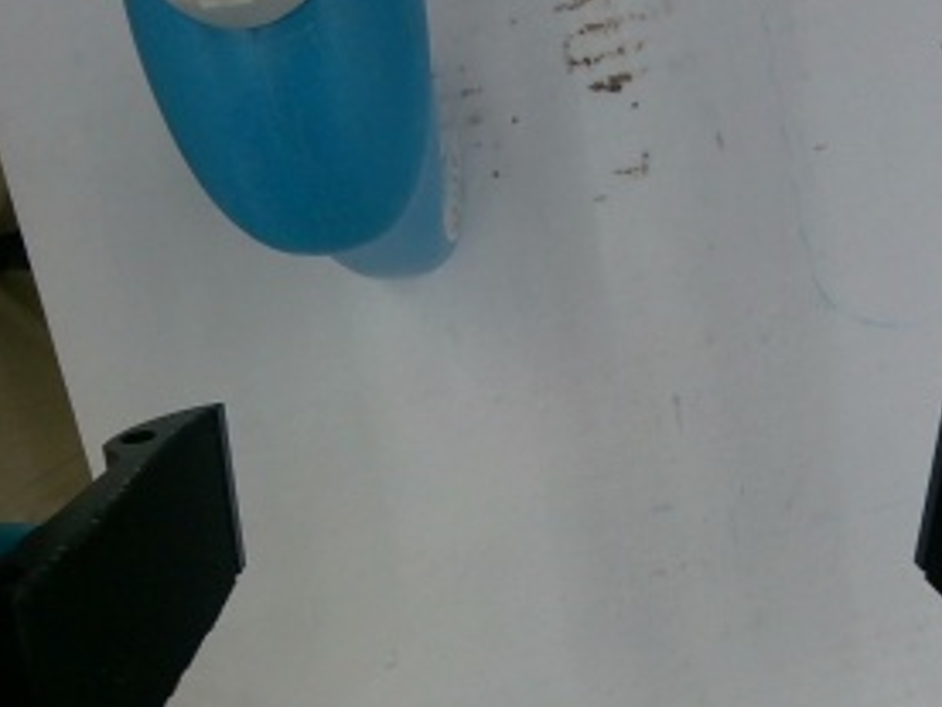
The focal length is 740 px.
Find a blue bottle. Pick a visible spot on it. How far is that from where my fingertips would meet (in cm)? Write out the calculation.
Where the fingertips would meet: pixel (556, 428), depth ≈ 11.2 cm
Blue bottle: pixel (284, 59), depth ≈ 11.5 cm
Forward = object depth - fingertip depth = 11.5 - 11.2 = 0.3 cm
Right of the fingertips ≈ -4.2 cm
Down from the fingertips ≈ -5.7 cm
Distance = sqrt(forward^2 + right^2 + down^2) = sqrt(0.3^2 + (-4.2)^2 + (-5.7)^2) = 7.1 cm
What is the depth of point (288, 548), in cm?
30.3
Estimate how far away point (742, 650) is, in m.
0.309
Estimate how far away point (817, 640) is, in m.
0.309
